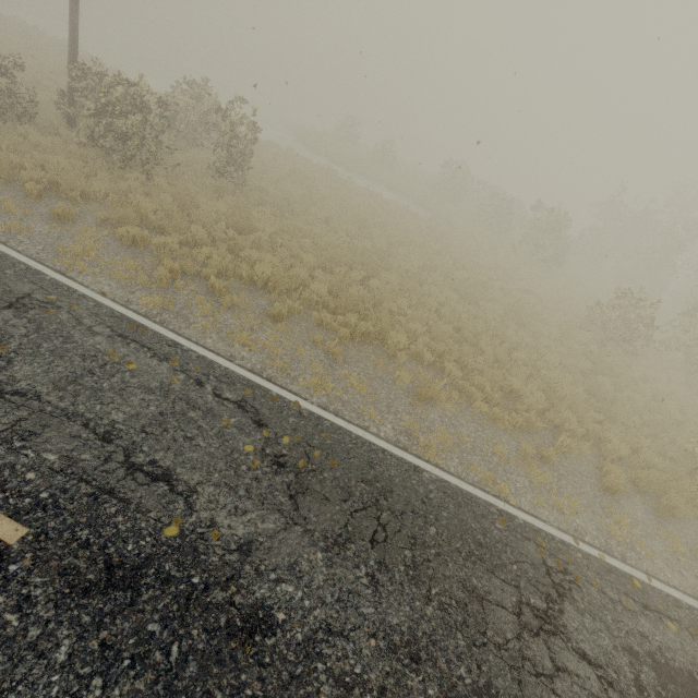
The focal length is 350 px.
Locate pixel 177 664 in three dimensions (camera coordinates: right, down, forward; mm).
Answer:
(-1629, 2995, 3311)

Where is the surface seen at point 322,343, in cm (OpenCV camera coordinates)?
(-65, -15, 849)

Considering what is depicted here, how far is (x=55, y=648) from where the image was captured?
3133 mm

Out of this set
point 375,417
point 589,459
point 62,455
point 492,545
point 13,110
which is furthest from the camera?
point 13,110

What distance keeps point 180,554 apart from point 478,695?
12.2ft

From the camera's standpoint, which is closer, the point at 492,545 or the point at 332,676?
the point at 332,676

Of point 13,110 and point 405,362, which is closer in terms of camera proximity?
point 405,362

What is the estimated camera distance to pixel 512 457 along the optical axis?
7664 millimetres

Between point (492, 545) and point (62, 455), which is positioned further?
point (492, 545)

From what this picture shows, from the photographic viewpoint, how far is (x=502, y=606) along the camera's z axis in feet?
15.8

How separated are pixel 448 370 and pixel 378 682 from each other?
6298mm

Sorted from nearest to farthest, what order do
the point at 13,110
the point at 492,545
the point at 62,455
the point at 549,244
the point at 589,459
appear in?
the point at 62,455
the point at 492,545
the point at 589,459
the point at 13,110
the point at 549,244

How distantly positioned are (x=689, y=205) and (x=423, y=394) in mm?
32721

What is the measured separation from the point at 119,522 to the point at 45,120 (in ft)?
49.7

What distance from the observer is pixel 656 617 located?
5.58m

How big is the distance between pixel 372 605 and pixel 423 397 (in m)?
4.37

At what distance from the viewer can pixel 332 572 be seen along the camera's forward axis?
14.4ft

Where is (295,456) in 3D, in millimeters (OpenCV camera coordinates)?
(-858, 1707, 5547)

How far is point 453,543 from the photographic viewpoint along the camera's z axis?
17.5ft

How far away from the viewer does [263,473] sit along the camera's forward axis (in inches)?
201

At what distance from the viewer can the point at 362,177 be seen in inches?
1065

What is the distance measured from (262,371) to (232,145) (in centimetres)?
1055

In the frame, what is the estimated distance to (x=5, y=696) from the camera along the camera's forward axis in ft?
9.35
